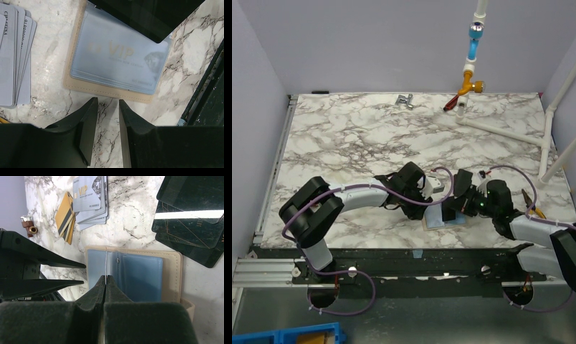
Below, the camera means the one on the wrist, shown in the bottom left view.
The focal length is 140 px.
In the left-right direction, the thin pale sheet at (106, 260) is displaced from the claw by 2 millimetres to the left.
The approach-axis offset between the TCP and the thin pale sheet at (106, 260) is 27 millimetres.
